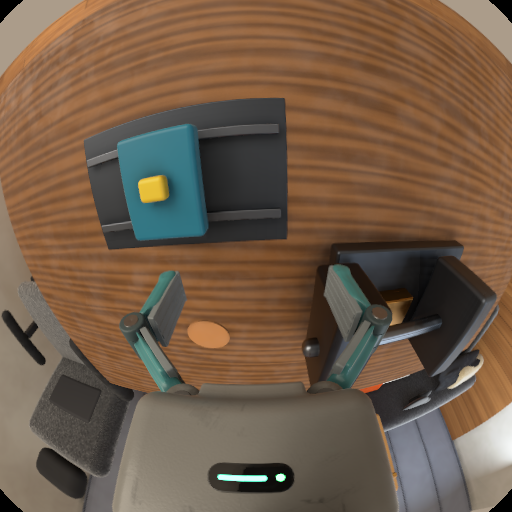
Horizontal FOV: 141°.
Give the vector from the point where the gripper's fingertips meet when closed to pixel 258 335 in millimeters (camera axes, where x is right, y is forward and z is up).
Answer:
(6, 231, -129)

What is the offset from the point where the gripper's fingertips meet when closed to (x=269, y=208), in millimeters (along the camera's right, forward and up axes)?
(17, 109, 75)

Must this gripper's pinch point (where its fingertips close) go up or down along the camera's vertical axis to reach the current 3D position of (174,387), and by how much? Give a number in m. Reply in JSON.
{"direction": "down", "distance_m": 0.029}

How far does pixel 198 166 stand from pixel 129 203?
8.8 centimetres

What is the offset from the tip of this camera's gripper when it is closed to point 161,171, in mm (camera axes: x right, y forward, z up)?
(-93, 47, 102)

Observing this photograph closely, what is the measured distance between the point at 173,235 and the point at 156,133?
0.111 m

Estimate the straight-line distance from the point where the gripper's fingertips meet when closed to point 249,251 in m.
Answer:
0.148

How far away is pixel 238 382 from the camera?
1.520 ft

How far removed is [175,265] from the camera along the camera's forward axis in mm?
292

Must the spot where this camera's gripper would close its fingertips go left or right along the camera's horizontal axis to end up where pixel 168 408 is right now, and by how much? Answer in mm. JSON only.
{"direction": "left", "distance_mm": 22}

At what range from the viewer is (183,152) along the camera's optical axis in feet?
0.571

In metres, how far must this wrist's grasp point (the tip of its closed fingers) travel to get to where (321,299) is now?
0.122

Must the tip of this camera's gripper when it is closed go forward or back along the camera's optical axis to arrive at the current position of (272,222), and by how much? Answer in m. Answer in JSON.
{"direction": "forward", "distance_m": 0.125}

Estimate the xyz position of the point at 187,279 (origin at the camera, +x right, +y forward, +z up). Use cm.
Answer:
(-10.4, 30.4, -3.6)

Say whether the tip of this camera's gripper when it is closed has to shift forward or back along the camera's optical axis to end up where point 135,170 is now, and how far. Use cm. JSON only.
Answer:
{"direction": "forward", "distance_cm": 4.4}

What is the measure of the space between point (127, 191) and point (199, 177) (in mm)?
83

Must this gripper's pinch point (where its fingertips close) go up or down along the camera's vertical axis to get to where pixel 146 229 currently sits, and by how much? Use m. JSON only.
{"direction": "up", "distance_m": 0.048}

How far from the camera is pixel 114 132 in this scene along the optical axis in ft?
0.634

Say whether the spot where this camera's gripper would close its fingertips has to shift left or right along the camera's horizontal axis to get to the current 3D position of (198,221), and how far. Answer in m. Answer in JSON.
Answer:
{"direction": "left", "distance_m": 0.059}

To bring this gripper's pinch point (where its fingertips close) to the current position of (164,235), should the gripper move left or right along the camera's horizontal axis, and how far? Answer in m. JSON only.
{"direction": "left", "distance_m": 0.101}
